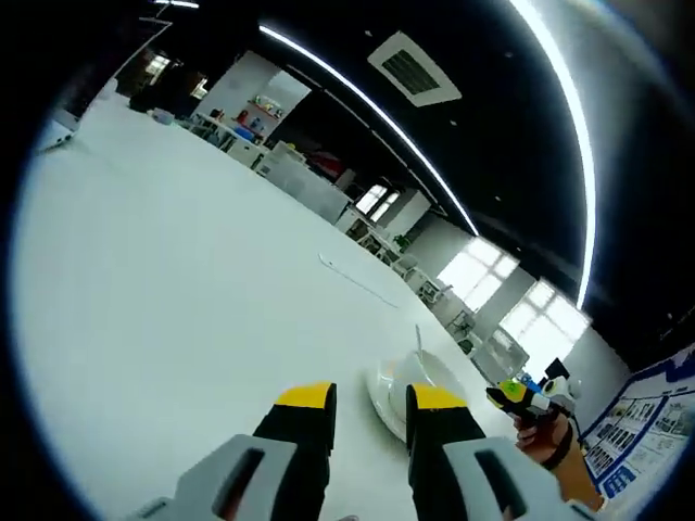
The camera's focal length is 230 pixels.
Operator: Hey, which is nearer the camera, the white table at <174, 293> or the white saucer at <384, 395>?
A. the white table B. the white saucer
Robot: A
Operator: Hey, which is nearer the camera, the spot at pixel <414, 102> or the spot at pixel <419, 287>?
A. the spot at pixel <419, 287> B. the spot at pixel <414, 102>
Robot: B
Operator: Hey, which is nearer the camera, the spot at pixel <526, 295> or the spot at pixel <265, 397>?
A. the spot at pixel <265, 397> B. the spot at pixel <526, 295>
Robot: A
